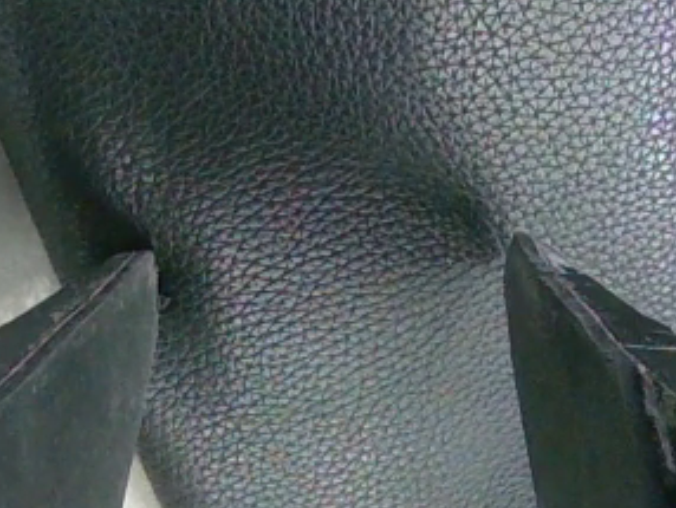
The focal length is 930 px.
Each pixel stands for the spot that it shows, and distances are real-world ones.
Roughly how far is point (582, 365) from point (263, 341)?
60 mm

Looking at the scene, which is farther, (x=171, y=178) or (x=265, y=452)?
(x=265, y=452)

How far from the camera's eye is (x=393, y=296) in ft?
0.50

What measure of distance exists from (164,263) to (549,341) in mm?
58

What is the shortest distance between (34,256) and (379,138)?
58 millimetres

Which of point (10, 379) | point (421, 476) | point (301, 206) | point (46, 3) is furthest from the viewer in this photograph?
point (421, 476)

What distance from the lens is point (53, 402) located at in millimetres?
103

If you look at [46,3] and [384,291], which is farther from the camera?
[384,291]

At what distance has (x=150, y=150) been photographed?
0.13m

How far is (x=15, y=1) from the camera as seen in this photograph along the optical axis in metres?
0.12

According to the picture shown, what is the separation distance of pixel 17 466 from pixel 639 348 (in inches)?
2.55

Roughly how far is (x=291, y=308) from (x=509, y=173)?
41 millimetres

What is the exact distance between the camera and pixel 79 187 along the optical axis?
0.442 feet

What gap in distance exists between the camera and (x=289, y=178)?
0.462ft

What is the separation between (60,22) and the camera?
0.406ft

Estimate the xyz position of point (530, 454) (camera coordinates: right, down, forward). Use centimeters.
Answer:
(2.7, 2.8, 13.5)

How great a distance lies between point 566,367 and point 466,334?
0.152 feet

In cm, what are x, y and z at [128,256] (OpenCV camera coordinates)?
(-3.1, 0.0, 13.7)

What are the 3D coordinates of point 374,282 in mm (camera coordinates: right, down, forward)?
(6, 4, 152)

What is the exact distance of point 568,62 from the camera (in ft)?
0.47

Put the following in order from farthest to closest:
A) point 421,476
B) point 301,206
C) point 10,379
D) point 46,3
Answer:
point 421,476
point 301,206
point 46,3
point 10,379

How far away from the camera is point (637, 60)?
14.7 cm

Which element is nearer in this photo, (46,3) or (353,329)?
(46,3)
